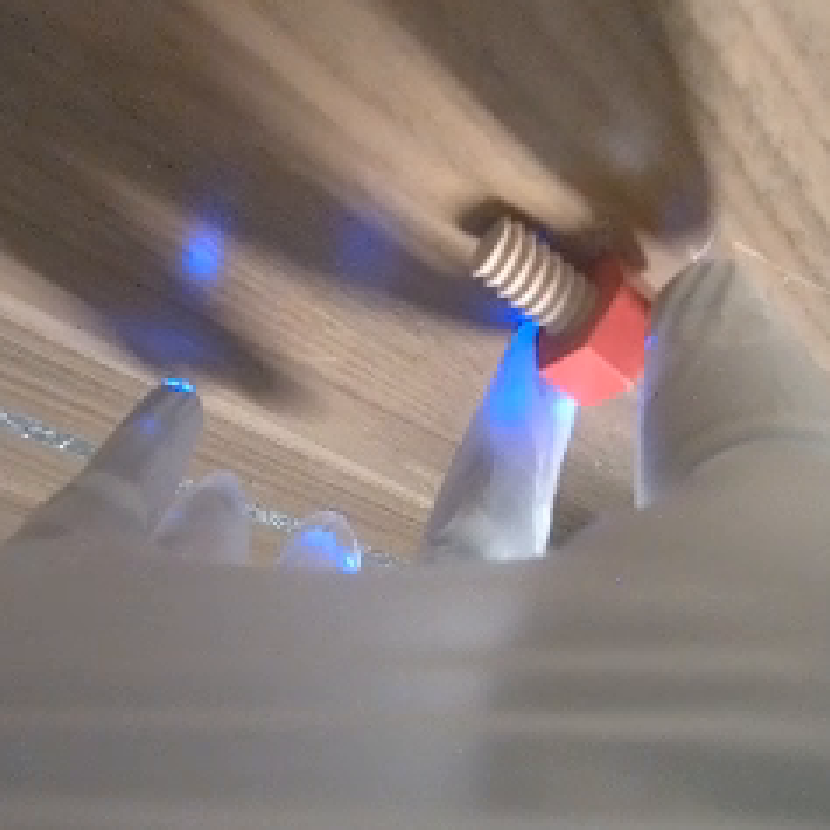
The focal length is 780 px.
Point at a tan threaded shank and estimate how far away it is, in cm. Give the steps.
Pixel: (520, 267)
Opposite edges: (485, 239), (587, 318)
Apparent span = √((587 - 485)² + (318 - 239)²) = 129 px
Real span ≈ 2.4 cm
Distance = focal length × real span / apparent span = 780 × 2.4 / 129 = 14.5 cm
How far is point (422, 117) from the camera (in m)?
0.118
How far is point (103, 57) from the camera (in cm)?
11.6
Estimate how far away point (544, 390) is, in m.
0.145
